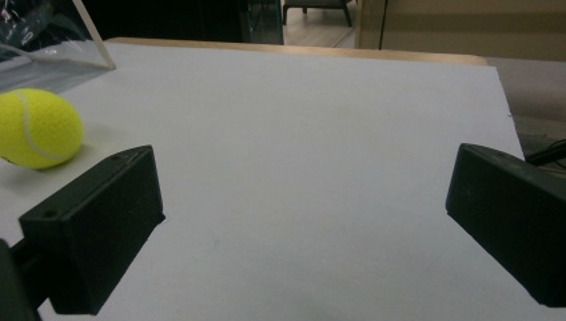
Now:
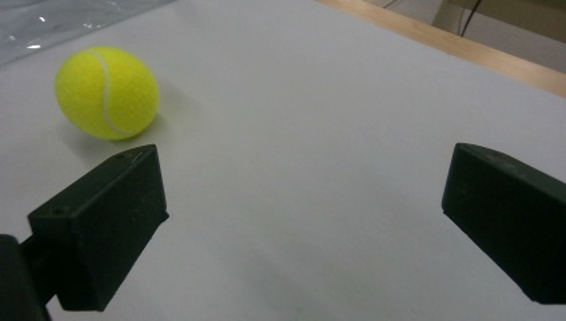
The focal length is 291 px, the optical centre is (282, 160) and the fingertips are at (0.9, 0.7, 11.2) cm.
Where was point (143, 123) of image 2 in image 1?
[68, 145]
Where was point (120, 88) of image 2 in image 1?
[39, 113]
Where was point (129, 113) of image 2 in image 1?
[51, 133]
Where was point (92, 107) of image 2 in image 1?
[14, 132]
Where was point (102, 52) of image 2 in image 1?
[20, 90]
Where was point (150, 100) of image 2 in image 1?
[71, 123]
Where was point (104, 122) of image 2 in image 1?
[28, 144]
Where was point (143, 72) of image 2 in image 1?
[62, 102]
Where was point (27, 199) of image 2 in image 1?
out of view
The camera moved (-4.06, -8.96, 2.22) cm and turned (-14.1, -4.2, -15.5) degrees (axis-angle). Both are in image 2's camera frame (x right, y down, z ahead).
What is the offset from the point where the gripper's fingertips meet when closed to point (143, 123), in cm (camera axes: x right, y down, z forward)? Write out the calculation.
In image 1: (68, 145)
Lens distortion: small
Corrected for the turn = (68, 145) rotated by (14.1, 4.2, 15.5) degrees = (108, 18)
Parallax in y = 18 − 123 = -105 px
Pixels from centre = 18 − 160 = -142 px
Depth = (focal length × move down − pixels from centre × move ahead) ÷ parallax = (291 × (-8.96) − (-142) × 2.22) ÷ (-105) = (-2607.36 − (-315.24)) ÷ (-105) = -2292.12 ÷ (-105) = 21.8 cm
Right of the camera = (x − centre x) × depth ÷ focal length = (143 − 282) × 21.8 ÷ 291 = -10.4 cm
Down from the camera = (y − centre y) × depth ÷ focal length = (123 − 160) × 21.8 ÷ 291 = -2.8 cm
Offset = (right, down, depth) − fingertips = (-10.4, -2.8, 21.8) − (0.9, 0.7, 11.2) = (-11.3, -3.5, 10.6) cm
Between the fingers? no
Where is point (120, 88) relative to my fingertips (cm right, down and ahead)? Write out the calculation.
In image 1: (39, 113)
Lens distortion: small
Corrected for the turn = (39, 113) rotated by (14.1, 4.2, 15.5) degrees = (83, -25)
Parallax in y = -25 − 88 = -113 px
Pixels from centre = -25 − 160 = -185 px
Depth = (focal length × move down − pixels from centre × move ahead) ÷ parallax = (291 × (-8.96) − (-185) × 2.22) ÷ (-113) = (-2607.36 − (-410.7)) ÷ (-113) = -2196.66 ÷ (-113) = 19.4 cm
Right of the camera = (x − centre x) × depth ÷ focal length = (120 − 282) × 19.4 ÷ 291 = -10.8 cm
Down from the camera = (y − centre y) × depth ÷ focal length = (88 − 160) × 19.4 ÷ 291 = -4.8 cm
Offset = (right, down, depth) − fingertips = (-10.8, -4.8, 19.4) − (0.9, 0.7, 11.2) = (-11.7, -5.5, 8.2) cm
Between the fingers? no
